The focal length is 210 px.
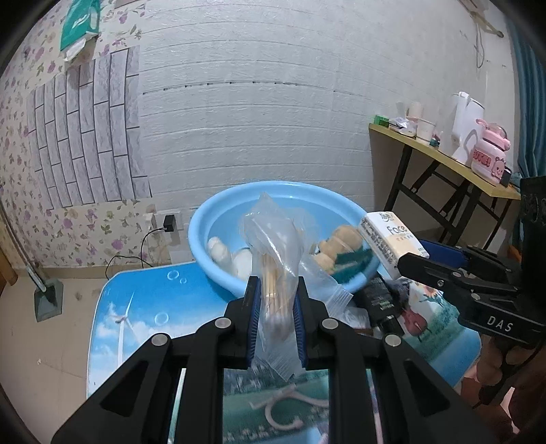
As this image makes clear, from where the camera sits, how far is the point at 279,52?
51.5 centimetres

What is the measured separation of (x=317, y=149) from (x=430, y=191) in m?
0.800

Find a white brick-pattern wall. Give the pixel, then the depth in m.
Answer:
(273, 102), 0.628 m

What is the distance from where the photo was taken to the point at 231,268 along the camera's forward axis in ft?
0.709

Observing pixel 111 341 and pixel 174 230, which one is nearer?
pixel 111 341

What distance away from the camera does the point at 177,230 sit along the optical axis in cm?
83.0

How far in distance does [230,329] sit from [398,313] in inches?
10.23

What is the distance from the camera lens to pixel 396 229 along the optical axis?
167 mm

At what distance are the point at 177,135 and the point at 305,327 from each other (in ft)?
2.396

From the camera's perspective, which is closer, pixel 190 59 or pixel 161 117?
pixel 190 59

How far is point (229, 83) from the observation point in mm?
554

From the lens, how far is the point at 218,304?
10.46 inches

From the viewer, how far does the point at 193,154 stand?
0.670 metres

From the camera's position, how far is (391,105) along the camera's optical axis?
2.294 ft

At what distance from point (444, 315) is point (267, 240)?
33.8 cm

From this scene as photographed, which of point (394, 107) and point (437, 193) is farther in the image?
point (437, 193)

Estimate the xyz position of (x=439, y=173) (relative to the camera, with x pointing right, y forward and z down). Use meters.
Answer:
(0.737, 0.701, -0.245)

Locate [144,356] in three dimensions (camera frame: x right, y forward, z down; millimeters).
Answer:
(-44, 50, 43)
